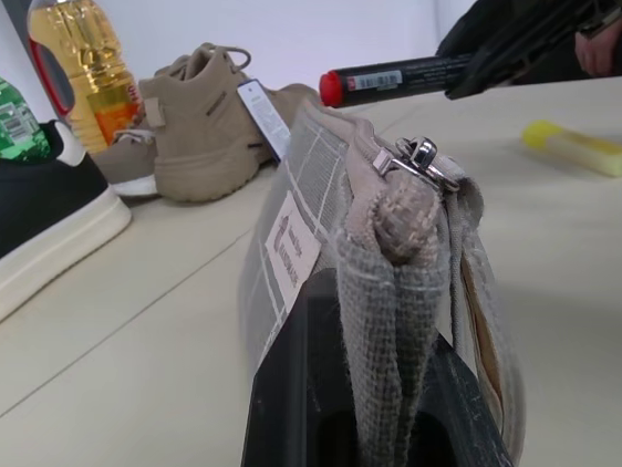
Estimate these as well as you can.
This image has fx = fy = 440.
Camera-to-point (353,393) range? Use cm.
Roughly 6.0 cm.
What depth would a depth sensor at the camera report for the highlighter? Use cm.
Somewhere near 35.0 cm.
